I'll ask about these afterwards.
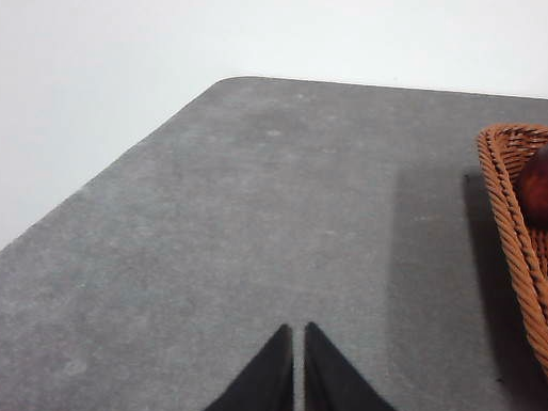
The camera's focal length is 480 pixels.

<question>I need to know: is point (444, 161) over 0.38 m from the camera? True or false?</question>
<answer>true</answer>
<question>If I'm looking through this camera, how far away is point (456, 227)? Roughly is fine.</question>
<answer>roughly 0.37 m</answer>
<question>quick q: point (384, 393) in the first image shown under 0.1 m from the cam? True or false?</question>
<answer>false</answer>
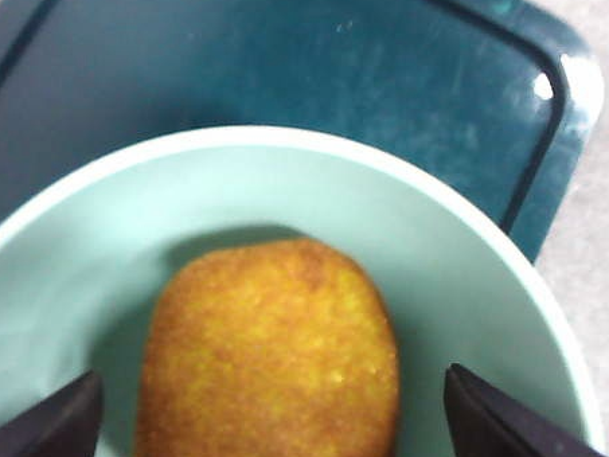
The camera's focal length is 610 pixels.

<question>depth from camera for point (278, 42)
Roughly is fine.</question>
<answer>roughly 0.18 m</answer>
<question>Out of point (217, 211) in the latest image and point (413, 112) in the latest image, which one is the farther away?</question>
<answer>point (413, 112) in the latest image</answer>
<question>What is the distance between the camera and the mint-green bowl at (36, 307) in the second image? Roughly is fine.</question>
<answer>roughly 0.12 m</answer>
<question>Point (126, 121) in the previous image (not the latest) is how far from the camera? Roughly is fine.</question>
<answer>roughly 0.82 m</answer>
